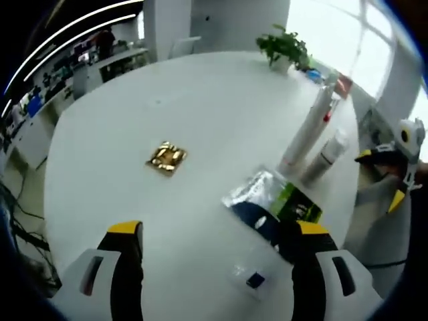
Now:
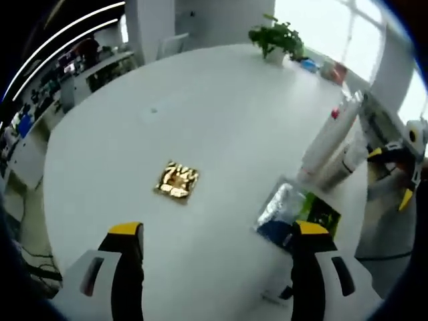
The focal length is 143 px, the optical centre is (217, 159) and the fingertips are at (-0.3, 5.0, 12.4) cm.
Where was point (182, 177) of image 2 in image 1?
[172, 154]
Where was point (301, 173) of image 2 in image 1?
[282, 164]
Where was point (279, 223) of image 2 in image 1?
[253, 205]
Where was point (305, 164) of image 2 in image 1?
[285, 155]
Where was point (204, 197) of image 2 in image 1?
[187, 172]
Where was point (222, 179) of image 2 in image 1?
[205, 160]
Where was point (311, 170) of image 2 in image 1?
[291, 160]
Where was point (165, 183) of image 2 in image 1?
[157, 158]
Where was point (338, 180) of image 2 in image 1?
[318, 173]
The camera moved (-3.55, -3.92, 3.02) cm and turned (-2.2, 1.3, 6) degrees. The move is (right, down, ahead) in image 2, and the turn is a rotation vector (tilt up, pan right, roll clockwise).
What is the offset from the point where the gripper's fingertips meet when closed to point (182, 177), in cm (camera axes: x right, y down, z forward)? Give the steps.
In image 1: (172, 154)
Lens distortion: small
Without the rotation = (172, 154) rotated by (2.2, -1.3, -6) degrees = (168, 153)
Parallax in y = 153 - 177 = -24 px
Pixels from centre = 153 - 159 = -6 px
Depth = (focal length × move down - pixels from centre × move ahead) / parallax = (143 × (-3.92) - (-6) × 3.02) / (-24) = (-560.56 - (-18.12)) / (-24) = -542.44 / (-24) = 22.6 cm
Right of the camera ≈ -5.7 cm
Down from the camera ≈ 2.9 cm
Offset = (right, down, depth) - fingertips = (-5.7, 2.9, 22.6) - (-0.3, 5.0, 12.4) = (-5.4, -2.1, 10.2) cm
Would closing now pinch that exact spot? no
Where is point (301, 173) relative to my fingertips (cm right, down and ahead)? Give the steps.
In image 1: (282, 164)
Lens distortion: too large to triangulate
Depth by eye ≈ 22.0 cm
Right of the camera ≈ 15.0 cm
Down from the camera ≈ 2.4 cm
Offset = (right, down, depth) - fingertips = (15.0, 2.4, 22.0) - (-0.3, 5.0, 12.4) = (15.3, -2.6, 9.6) cm
Would closing now pinch that exact spot? no
